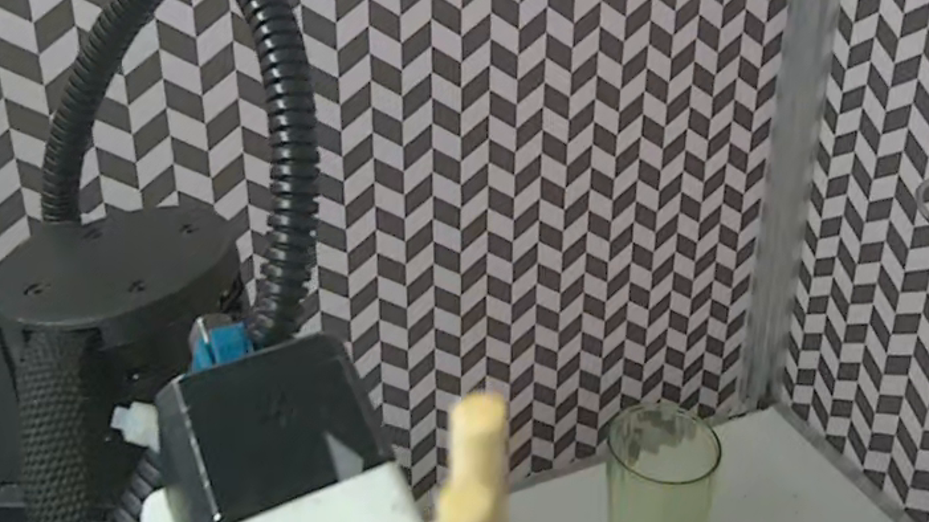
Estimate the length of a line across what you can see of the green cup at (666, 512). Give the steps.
Real span: about 7.0 cm
Opposite edges: (608, 512), (708, 512)
Span in pixels = 708 - 608 = 100 px
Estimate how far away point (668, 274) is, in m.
0.830
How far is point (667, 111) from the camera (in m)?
0.768
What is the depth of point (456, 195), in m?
0.713
